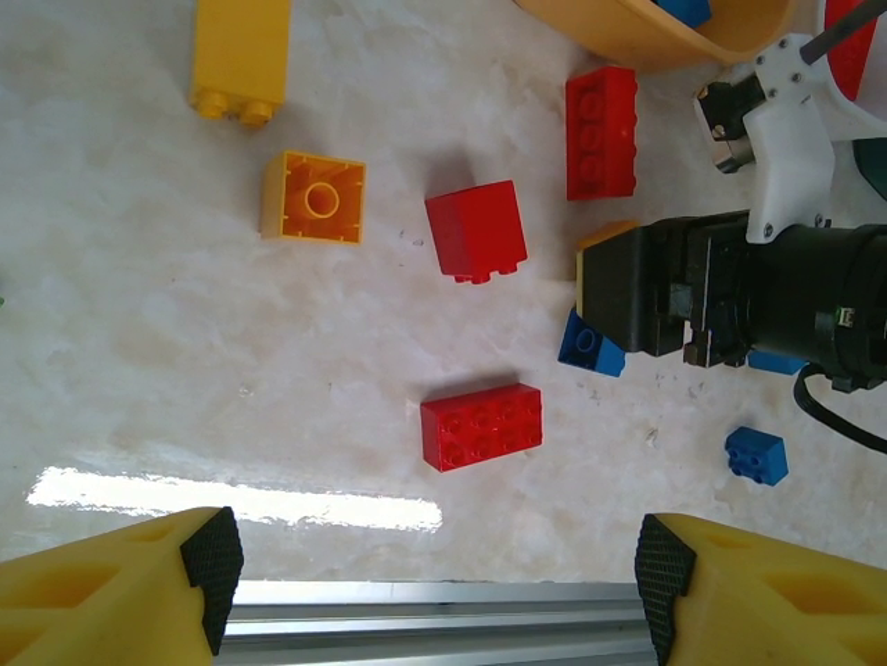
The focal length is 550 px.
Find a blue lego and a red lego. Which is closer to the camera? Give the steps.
Blue lego: at (756, 451), depth ~ 38.8 cm
Red lego: at (469, 429), depth ~ 27.5 cm
Compare the depths: 27.5 < 38.8
Closer: red lego
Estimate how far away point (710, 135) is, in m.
0.235
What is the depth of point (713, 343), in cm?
22.7
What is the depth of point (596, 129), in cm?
28.1
